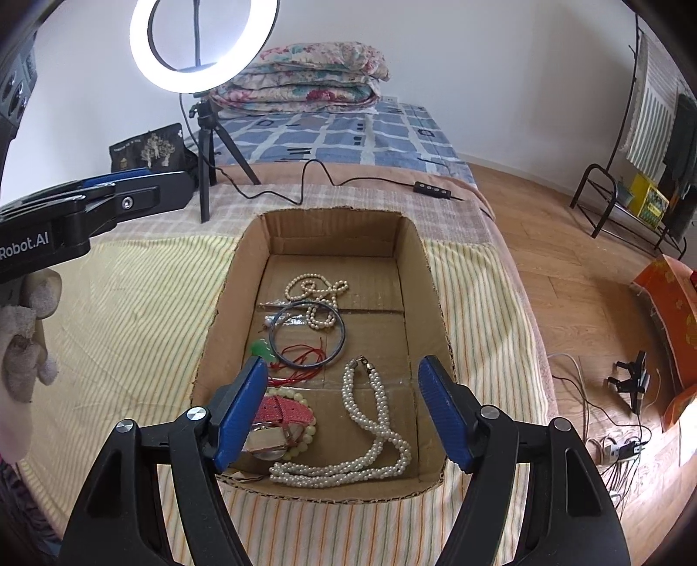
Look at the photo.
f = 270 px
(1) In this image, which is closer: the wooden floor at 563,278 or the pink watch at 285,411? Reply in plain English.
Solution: Of the wooden floor at 563,278 and the pink watch at 285,411, the camera is closer to the pink watch.
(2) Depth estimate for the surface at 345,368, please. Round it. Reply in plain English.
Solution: The range from the camera to the surface at 345,368 is 22 centimetres.
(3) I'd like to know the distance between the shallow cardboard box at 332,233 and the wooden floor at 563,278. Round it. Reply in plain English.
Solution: Straight-line distance, the shallow cardboard box at 332,233 to the wooden floor at 563,278: 99 centimetres.
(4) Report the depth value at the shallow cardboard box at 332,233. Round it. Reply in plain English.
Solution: Seen from the camera, the shallow cardboard box at 332,233 lies at a depth of 30 centimetres.
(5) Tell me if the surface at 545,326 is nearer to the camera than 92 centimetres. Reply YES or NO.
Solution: YES
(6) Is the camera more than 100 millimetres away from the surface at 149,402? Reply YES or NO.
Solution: YES
